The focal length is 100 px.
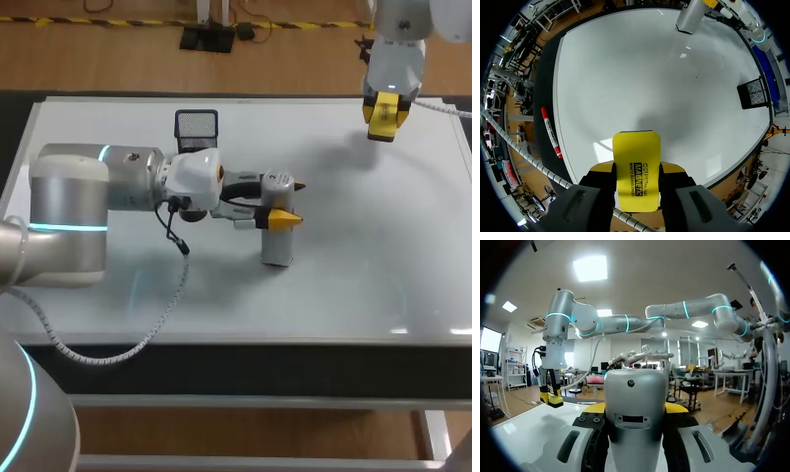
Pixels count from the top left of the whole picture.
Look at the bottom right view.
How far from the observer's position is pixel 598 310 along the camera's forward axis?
105.06 inches

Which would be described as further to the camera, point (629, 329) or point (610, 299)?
point (610, 299)

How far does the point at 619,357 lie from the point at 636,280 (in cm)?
160.4

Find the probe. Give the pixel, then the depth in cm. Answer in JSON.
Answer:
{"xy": [636, 404], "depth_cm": 6.7}

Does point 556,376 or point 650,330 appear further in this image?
point 650,330

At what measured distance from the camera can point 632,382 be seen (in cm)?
6.9

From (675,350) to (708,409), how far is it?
11.795 ft

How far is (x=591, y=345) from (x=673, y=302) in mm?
3766

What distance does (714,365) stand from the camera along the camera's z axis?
390.2 centimetres

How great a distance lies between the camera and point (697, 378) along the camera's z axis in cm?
178.6

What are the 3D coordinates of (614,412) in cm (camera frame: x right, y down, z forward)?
(-1.7, 4.1, 6.9)

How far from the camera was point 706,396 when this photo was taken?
2454mm

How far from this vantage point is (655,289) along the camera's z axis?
1901 mm

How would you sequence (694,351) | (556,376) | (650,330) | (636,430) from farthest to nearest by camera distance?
(694,351)
(650,330)
(556,376)
(636,430)

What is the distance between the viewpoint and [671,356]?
1.905 meters

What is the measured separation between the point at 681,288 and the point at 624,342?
3.448 m

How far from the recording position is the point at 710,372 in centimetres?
327.3

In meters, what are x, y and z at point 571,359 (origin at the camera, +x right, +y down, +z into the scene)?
(-3.081, 0.007, 4.090)
